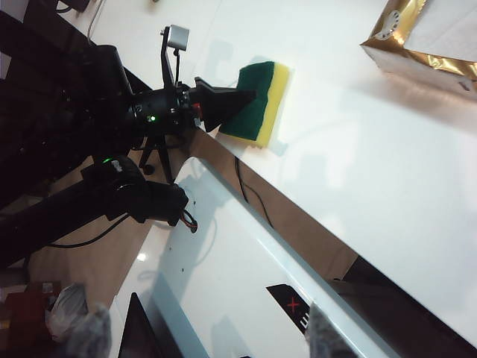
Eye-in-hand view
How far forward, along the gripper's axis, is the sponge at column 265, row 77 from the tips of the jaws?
approximately 38.7 cm
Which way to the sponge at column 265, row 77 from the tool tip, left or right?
right
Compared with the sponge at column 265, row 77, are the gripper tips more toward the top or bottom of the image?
bottom
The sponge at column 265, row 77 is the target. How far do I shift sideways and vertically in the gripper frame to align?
right by 3.1 cm, then down by 3.9 cm
